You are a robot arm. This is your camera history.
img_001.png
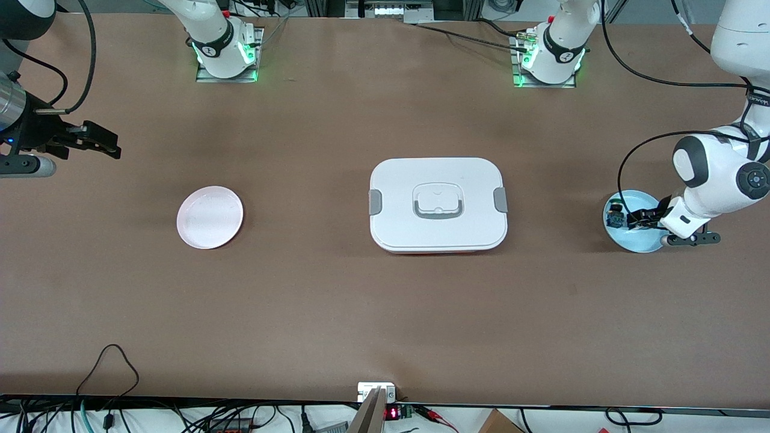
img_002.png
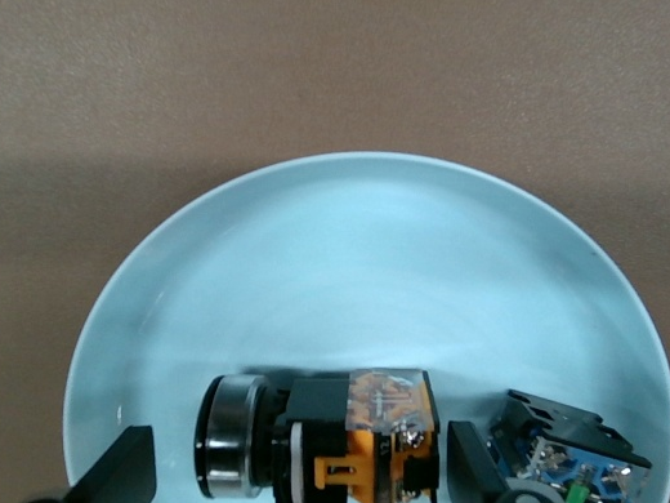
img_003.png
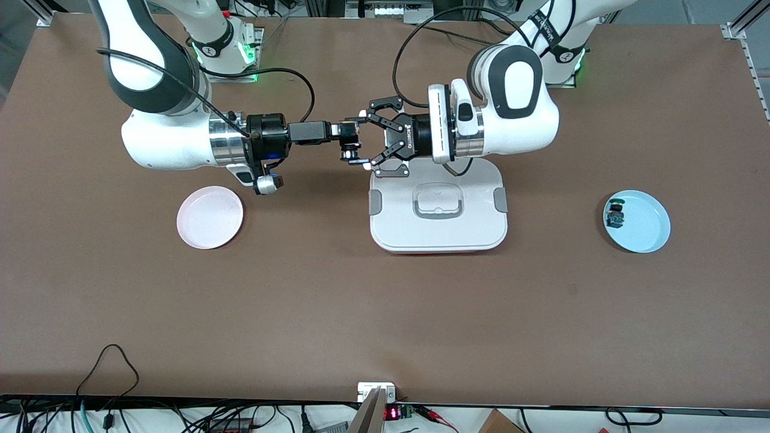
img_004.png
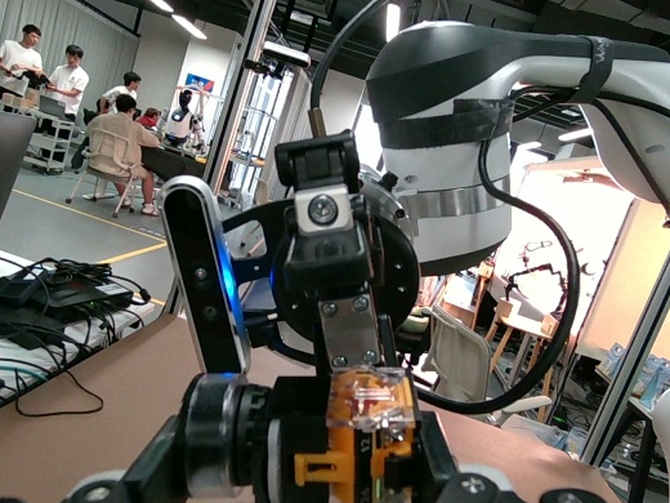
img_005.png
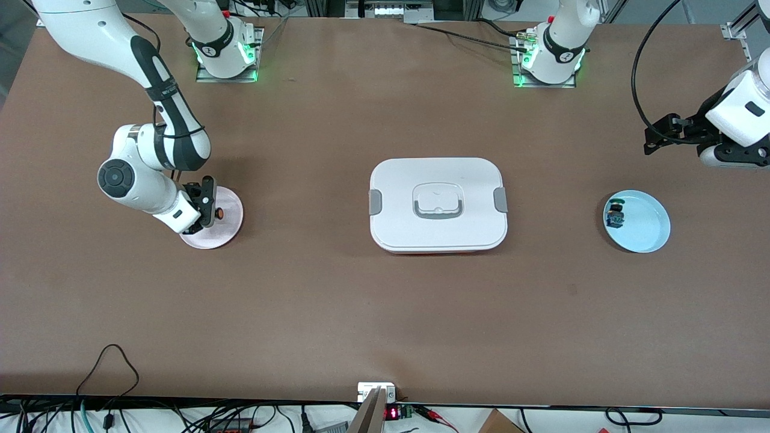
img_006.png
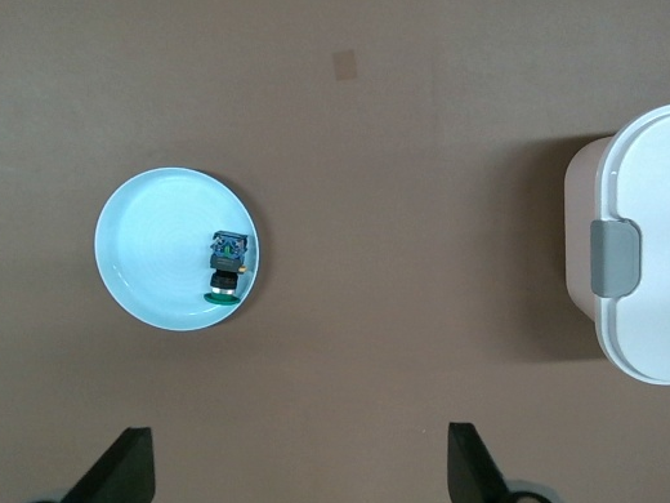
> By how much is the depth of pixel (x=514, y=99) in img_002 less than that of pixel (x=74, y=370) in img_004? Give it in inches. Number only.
32.4
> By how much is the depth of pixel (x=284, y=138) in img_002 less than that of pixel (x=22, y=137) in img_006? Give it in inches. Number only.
15.8
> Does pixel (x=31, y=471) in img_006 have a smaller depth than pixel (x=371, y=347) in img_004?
No
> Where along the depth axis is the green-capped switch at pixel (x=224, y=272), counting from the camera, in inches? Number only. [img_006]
21.4
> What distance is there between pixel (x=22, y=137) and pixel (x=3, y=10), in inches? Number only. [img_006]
5.2
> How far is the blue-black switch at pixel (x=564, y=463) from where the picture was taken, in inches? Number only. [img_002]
5.5
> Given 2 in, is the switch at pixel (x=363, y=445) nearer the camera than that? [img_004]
No
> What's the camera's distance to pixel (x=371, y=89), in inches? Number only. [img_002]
5.8
